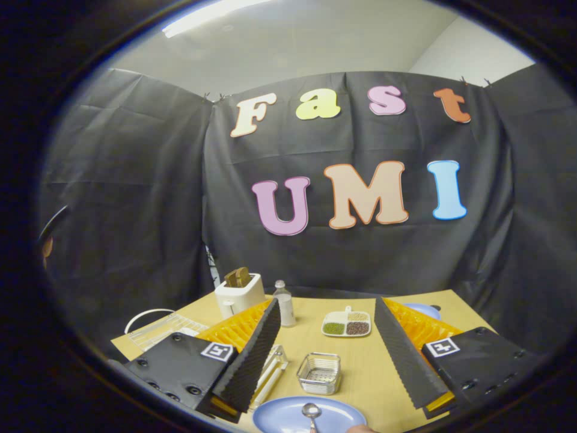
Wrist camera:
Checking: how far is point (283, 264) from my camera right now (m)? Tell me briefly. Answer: The z-distance from the camera to point (283, 264) is 0.909 metres.
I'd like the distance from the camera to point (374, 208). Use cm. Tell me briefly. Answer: Measured from the camera, point (374, 208) is 74.3 centimetres away.
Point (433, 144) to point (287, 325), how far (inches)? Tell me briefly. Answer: Point (287, 325) lies at a distance from point (433, 144) of about 39.4 inches.
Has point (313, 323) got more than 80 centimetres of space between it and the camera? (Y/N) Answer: N
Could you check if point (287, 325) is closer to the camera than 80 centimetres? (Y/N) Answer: Y
